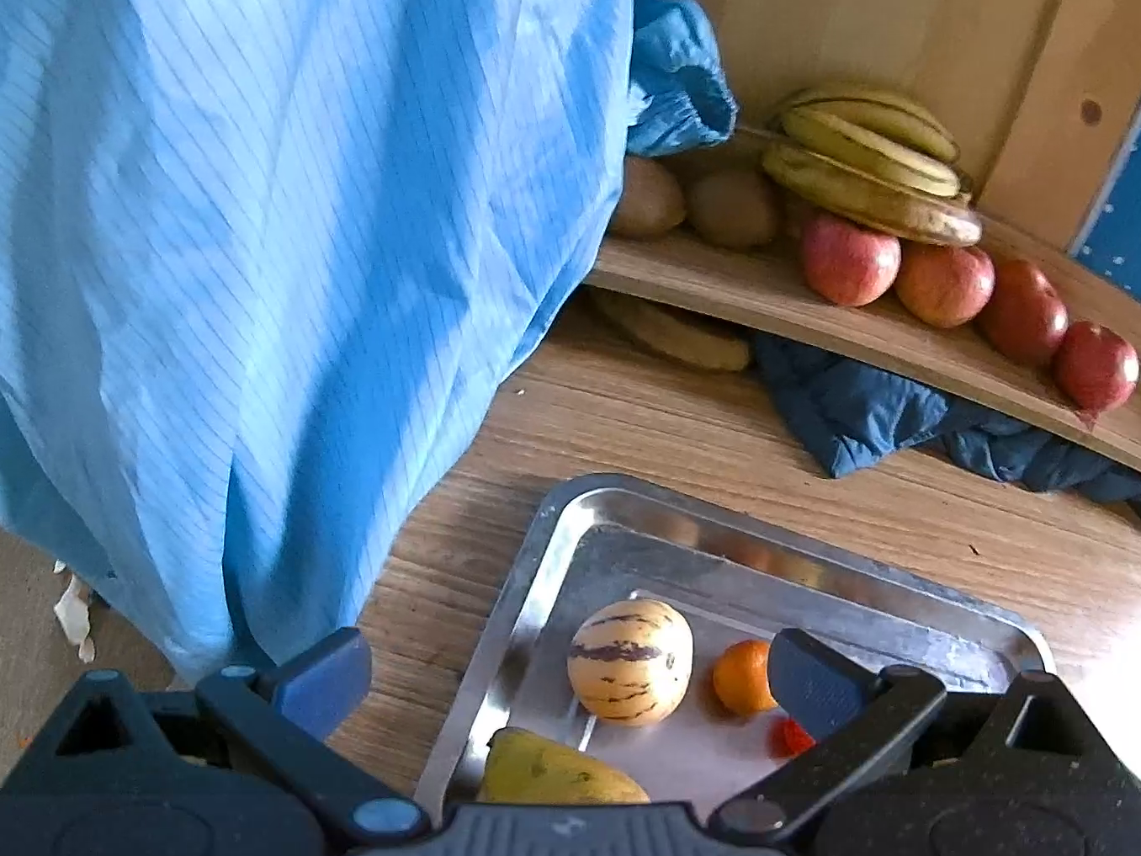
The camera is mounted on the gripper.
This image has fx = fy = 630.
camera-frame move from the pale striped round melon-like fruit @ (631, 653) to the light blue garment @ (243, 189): 10.5 cm to the left, 13.6 cm up and 8.2 cm back
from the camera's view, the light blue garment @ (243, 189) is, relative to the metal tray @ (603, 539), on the left.
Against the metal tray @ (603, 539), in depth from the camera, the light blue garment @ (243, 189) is closer.
